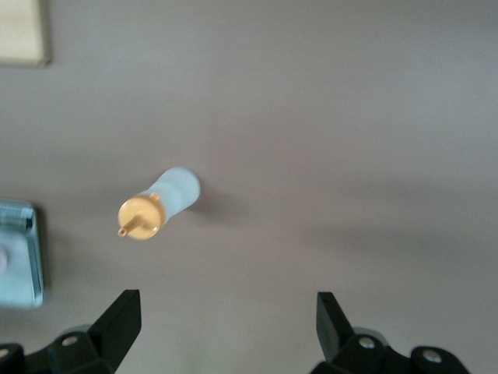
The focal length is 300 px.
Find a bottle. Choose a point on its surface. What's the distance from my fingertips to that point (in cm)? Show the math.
Where the fingertips would meet: at (231, 298), depth ~ 16.4 cm
Bottle: at (142, 216), depth ~ 35.9 cm
Forward = object depth - fingertip depth = 35.9 - 16.4 = 19.5 cm
Right of the fingertips ~ -11.8 cm
Down from the fingertips ~ -2.6 cm
Distance = sqrt(forward**2 + right**2 + down**2) = sqrt(19.5**2 + (-11.8)**2 + (-2.6)**2) = 22.9 cm
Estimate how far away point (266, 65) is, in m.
0.45
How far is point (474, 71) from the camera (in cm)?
42.6
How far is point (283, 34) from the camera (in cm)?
43.8
